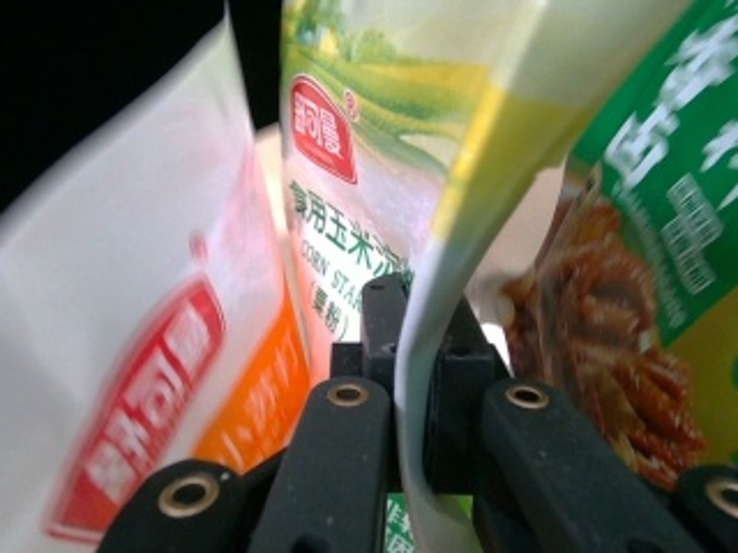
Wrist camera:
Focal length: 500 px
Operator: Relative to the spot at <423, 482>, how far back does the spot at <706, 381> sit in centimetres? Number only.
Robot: 4.4
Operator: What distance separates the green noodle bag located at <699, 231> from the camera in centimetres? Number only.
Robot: 13.5
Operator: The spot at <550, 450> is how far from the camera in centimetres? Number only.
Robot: 6.1
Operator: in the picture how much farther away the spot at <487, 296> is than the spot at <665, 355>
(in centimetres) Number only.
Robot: 13.3
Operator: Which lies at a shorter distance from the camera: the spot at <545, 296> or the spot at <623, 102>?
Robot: spot at <623, 102>
